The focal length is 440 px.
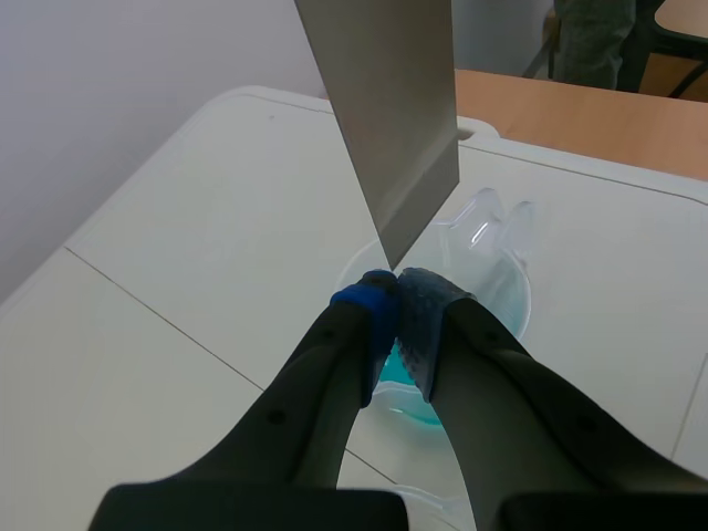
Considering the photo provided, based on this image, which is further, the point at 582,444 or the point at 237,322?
the point at 237,322

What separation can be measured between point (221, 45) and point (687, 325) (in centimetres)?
65.2

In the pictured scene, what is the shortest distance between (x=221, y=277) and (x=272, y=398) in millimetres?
305

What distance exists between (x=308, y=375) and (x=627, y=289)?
25.5cm

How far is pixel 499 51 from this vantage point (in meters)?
1.171

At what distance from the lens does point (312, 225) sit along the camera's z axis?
0.366 metres

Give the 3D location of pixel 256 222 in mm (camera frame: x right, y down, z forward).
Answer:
(-90, -45, 385)

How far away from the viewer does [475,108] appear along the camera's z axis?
0.681m

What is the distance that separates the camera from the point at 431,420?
0.813ft

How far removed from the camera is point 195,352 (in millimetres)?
329

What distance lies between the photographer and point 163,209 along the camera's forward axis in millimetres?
432

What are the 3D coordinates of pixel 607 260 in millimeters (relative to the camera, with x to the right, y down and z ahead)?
(161, -9, 278)

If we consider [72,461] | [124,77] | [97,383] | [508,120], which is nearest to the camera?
[72,461]

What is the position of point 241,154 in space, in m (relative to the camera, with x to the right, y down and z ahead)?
(-0.119, -0.123, 0.446)

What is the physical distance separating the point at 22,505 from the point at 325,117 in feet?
1.320

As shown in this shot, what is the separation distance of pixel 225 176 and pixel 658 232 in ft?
1.210

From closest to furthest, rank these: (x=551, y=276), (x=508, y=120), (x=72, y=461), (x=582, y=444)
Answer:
1. (x=582, y=444)
2. (x=551, y=276)
3. (x=72, y=461)
4. (x=508, y=120)

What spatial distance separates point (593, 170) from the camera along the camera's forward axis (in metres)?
0.319

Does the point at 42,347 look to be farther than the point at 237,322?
Yes

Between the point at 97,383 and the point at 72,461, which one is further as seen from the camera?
the point at 97,383

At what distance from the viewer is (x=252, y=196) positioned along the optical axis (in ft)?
1.332

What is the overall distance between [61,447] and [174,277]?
15.1 cm

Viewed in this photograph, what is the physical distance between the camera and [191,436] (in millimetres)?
292
